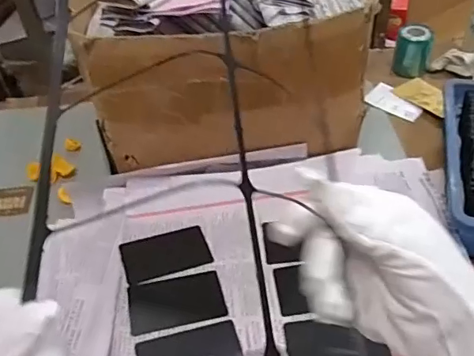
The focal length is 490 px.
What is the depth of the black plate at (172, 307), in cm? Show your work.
Edge pixels: (128, 312), (223, 293)
Real size ≈ 8.9 cm
Size in the image = √((223 − 128)² + (312 − 293)²) = 97 px
Depth = focal length × real size / size in the image = 490 × 8.9 / 97 = 45.0 cm
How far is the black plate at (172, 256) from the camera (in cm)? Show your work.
Edge pixels: (122, 265), (207, 242)
Real size ≈ 8.9 cm
Size in the image = √((207 − 122)² + (265 − 242)²) = 88 px
Depth = focal length × real size / size in the image = 490 × 8.9 / 88 = 49.6 cm
